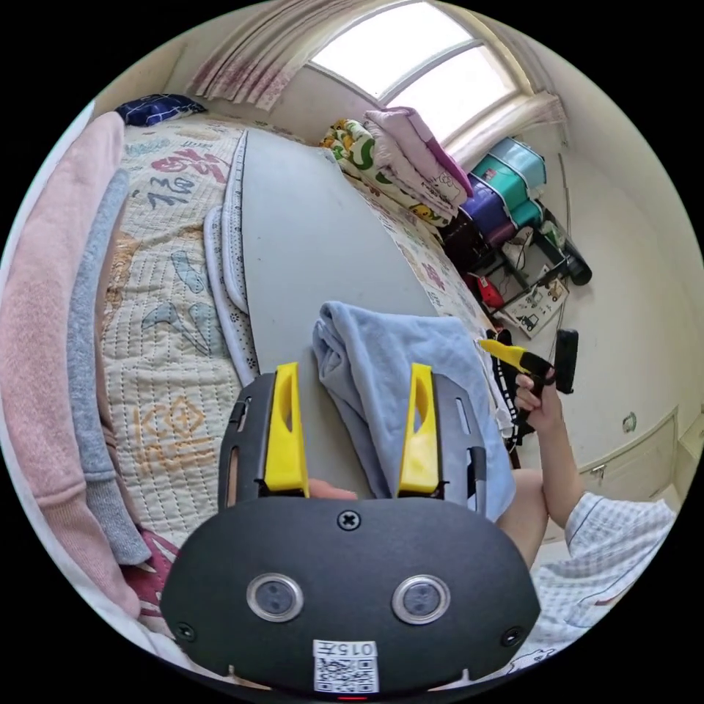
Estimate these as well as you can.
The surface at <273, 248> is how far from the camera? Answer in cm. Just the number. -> 28.1
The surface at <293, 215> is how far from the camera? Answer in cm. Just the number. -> 35.8
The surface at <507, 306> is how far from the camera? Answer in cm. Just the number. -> 182.1
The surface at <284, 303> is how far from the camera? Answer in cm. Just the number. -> 24.5
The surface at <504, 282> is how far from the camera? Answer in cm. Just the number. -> 203.4
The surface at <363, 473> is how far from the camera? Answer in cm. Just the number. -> 20.7
